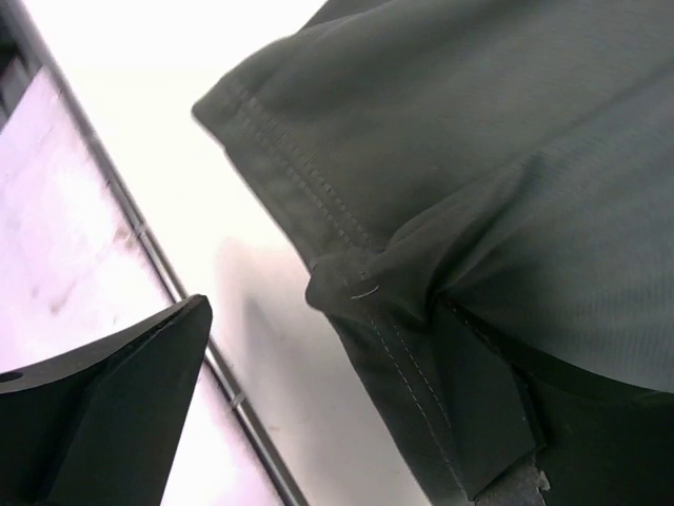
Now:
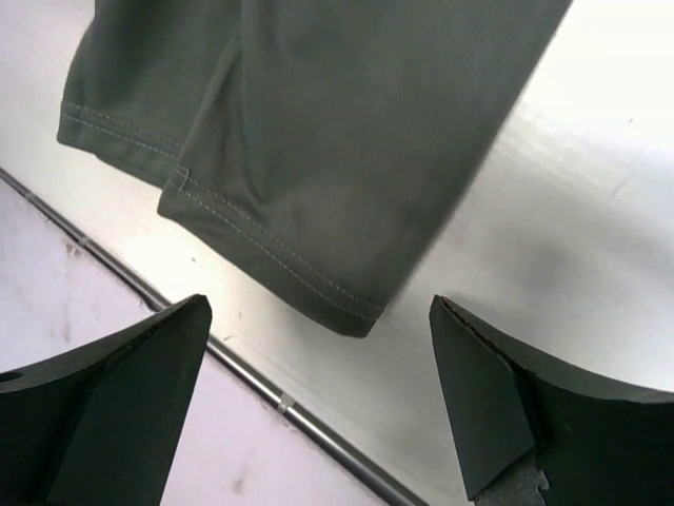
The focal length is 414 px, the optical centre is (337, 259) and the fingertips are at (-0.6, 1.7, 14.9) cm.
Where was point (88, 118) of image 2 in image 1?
[250, 112]
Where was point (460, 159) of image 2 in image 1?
out of view
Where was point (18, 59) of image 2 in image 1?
out of view
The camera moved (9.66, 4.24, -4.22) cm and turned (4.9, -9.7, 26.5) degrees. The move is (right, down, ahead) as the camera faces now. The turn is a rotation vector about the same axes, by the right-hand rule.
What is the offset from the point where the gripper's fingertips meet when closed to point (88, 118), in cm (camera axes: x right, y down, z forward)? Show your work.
Match in image 1: (250, 112)
Lens distortion: small
Corrected for the turn = (250, 112) rotated by (-4.9, 9.7, -26.5) degrees = (275, 189)
Disparity in x = 275 - 88 = 187 px
Pixels from centre = 275 - 337 = -62 px
Depth = (focal length * move right - pixels from centre * move ahead) / disparity = (414 * 9.66 - (-62) * (-4.22)) / 187 = (3999.24 - 261.64) / 187 = 3737.6 / 187 = 20.0 cm
Right of the camera ~ -12.2 cm
Down from the camera ~ -6.9 cm
From the fingertips = (right, down, depth) - fingertips = (-12.2, -6.9, 20.0) - (-0.6, 1.7, 14.9) = (-11.6, -8.6, 5.1) cm
Between the fingers? no
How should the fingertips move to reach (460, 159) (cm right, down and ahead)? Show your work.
Match in image 1: out of view, so can't triangulate
Depth ~ 14.5 cm
Right of the camera = (x - centre x) * depth / focal length = (460 - 337) * 14.5 / 414 = 4.3 cm
Down from the camera = (y - centre y) * depth / focal length = (159 - 259) * 14.5 / 414 = -3.5 cm
From the fingertips = (right, down, depth) - fingertips = (4.3, -3.5, 14.5) - (-0.6, 1.7, 14.9) = (4.9, -5.2, -0.4) cm
Between the fingers? no
